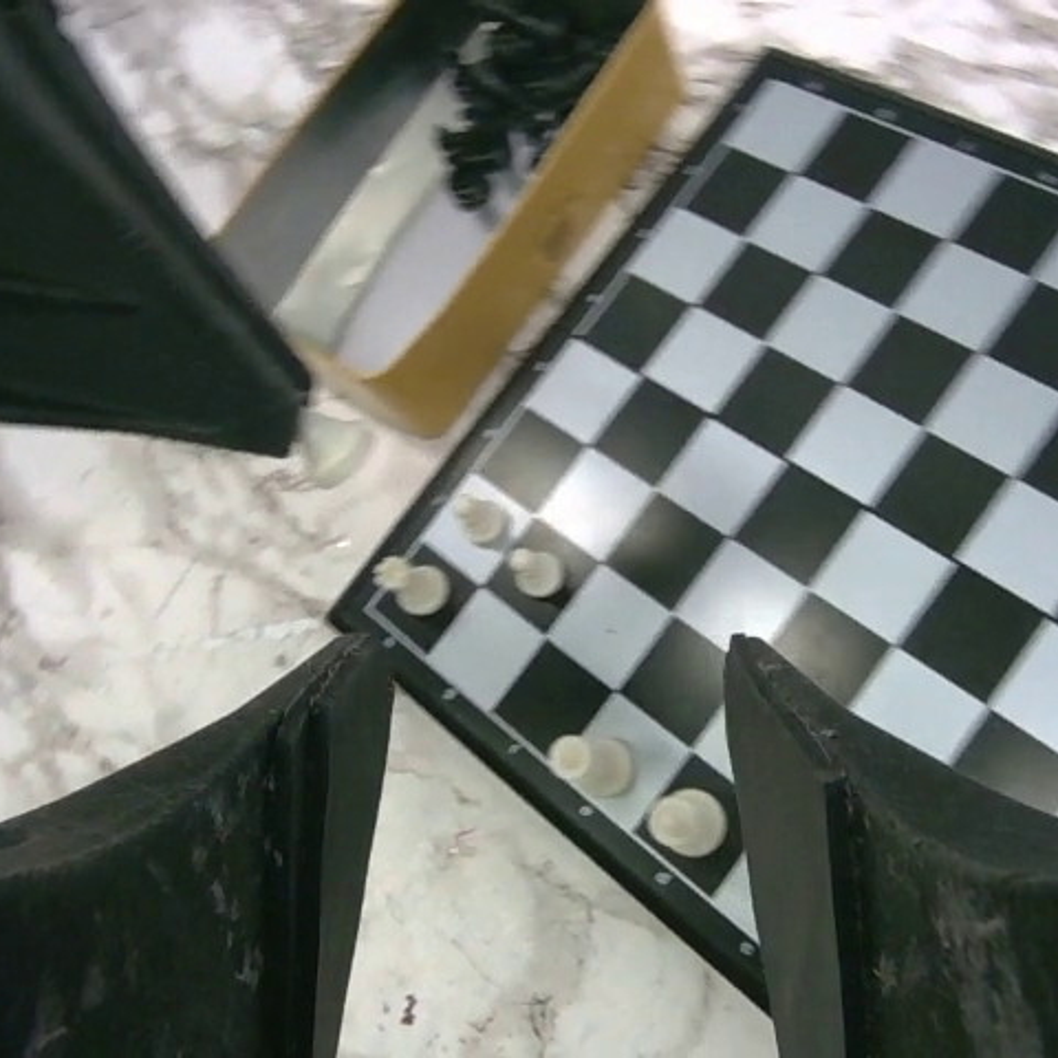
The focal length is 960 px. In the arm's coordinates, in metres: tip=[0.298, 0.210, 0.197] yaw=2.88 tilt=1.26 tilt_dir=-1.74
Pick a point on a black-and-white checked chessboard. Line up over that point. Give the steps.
Black-and-white checked chessboard: at (948, 419)
Where the gripper would land: (724, 781)
Offset right in the image: about 0.080 m
Offset up in the image: about 0.110 m
Image right, in the arm's axes = (cos(yaw), sin(yaw)) = (cos(2.88), sin(2.88)) = (-0.966, 0.259)
Image up, in the arm's axes = (-sin(yaw), cos(yaw)) = (-0.259, -0.966)
Move = offset right * image right + offset up * image up = 0.080 * (-0.966, 0.259) + 0.110 * (-0.259, -0.966) = (-0.106, -0.086) m
Goal = tip + move = (0.298, 0.210) + (-0.106, -0.086) = (0.192, 0.124) m
Length of the move = sqrt((-0.106)^2 + (-0.086)^2) = 0.136 m
Already lined up (within 0.02 m)? 0.136 >= 0.02, so no
